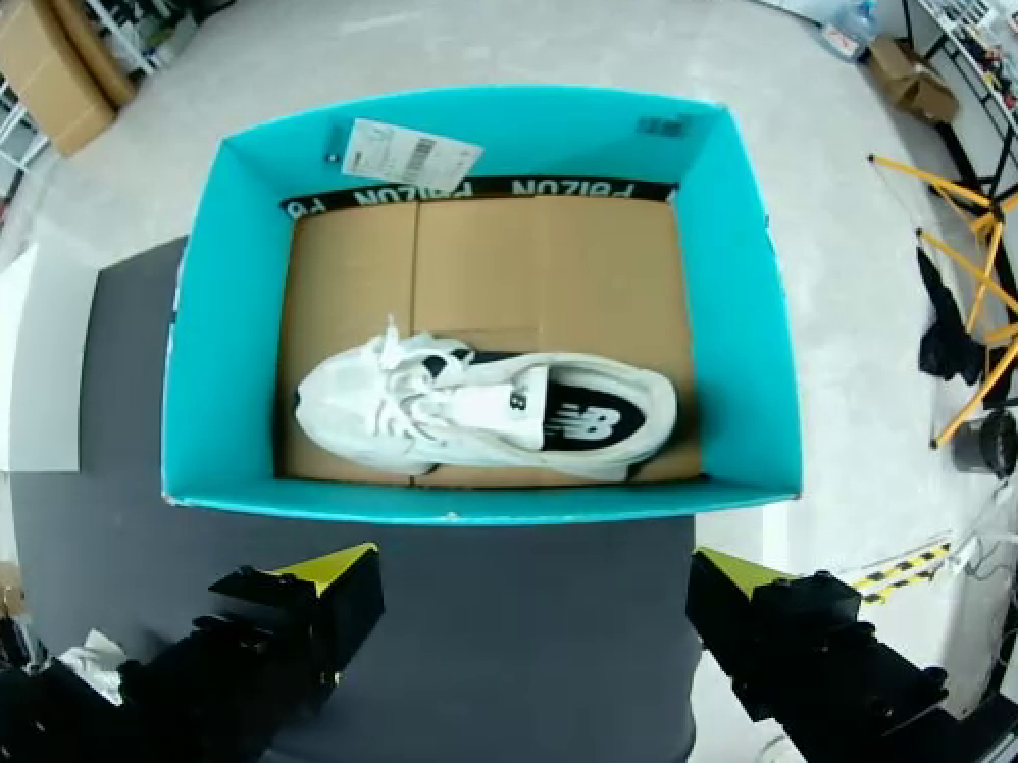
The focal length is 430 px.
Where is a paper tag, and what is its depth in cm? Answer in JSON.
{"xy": [392, 154], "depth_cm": 30.4}
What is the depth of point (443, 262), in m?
0.380
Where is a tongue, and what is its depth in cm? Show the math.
Location: (509, 409)
Opposite edges: (450, 399), (543, 408)
Apparent size = √((543 − 450)² + (408 − 399)²) = 93 px
Physical size ≈ 6.0 cm
Distance = focal length × physical size / apparent size = 430 × 6.0 / 93 = 27.7 cm
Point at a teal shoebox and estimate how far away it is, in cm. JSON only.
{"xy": [545, 139], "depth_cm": 30.2}
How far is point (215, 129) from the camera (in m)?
1.266
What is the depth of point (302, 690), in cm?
6.2
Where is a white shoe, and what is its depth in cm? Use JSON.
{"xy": [396, 404], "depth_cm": 27.7}
